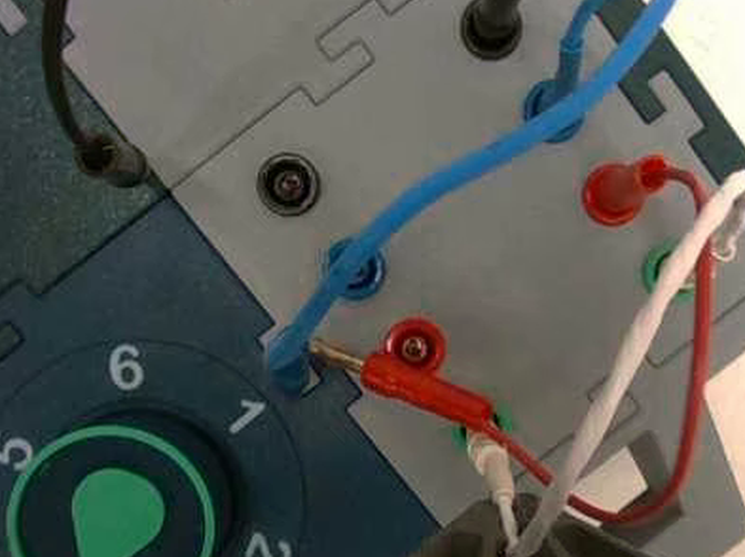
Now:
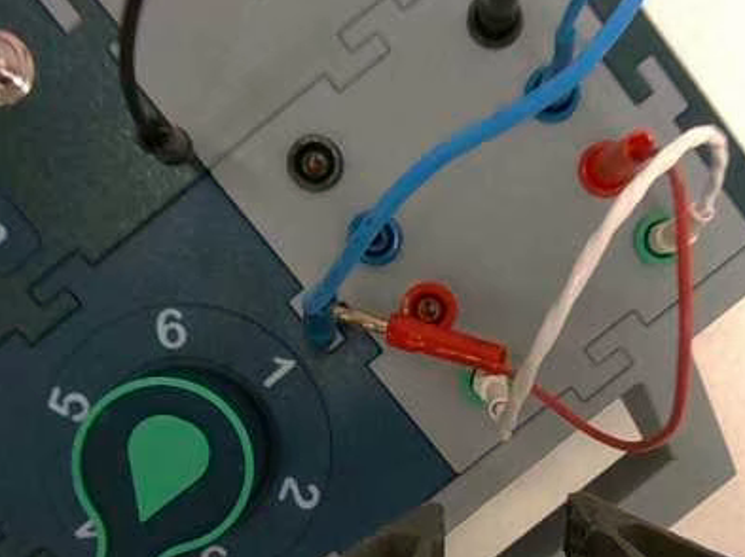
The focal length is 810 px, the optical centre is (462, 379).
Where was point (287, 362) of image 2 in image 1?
[256, 406]
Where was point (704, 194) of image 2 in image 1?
[726, 232]
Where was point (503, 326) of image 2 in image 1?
[494, 368]
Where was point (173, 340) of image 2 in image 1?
[128, 379]
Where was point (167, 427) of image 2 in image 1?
[116, 481]
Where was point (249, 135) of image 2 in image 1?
[215, 152]
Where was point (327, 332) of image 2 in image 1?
[300, 373]
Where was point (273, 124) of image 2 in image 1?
[243, 140]
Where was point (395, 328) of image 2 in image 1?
[376, 371]
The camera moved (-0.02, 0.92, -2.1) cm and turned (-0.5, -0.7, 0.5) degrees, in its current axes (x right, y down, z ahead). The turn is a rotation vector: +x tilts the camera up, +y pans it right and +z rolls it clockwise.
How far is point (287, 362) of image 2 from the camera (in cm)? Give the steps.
In image 1: (256, 406)
Lens distortion: small
With the camera's turn undone = (256, 406) rotated by (0.5, 0.7, -0.5) degrees = (267, 401)
Parallax in y = 401 - 362 = 39 px
Pixels from centre = 401 - 379 = 22 px
Depth = (focal length * move down - pixels from centre * move ahead) / parallax = (810 * 0.92 - 22 * (-2.1)) / 39 = (745.2 - (-46.2)) / 39 = 791.4 / 39 = 20.3 cm
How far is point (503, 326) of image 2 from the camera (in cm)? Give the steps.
In image 1: (494, 368)
Lens distortion: small
With the camera's turn undone = (494, 368) rotated by (0.5, 0.7, -0.5) degrees = (504, 361)
Parallax in y = 361 - 326 = 35 px
Pixels from centre = 361 - 379 = -18 px
Depth = (focal length * move down - pixels from centre * move ahead) / parallax = (810 * 0.92 - (-18) * (-2.1)) / 35 = (745.2 - 37.8) / 35 = 707.4 / 35 = 20.2 cm
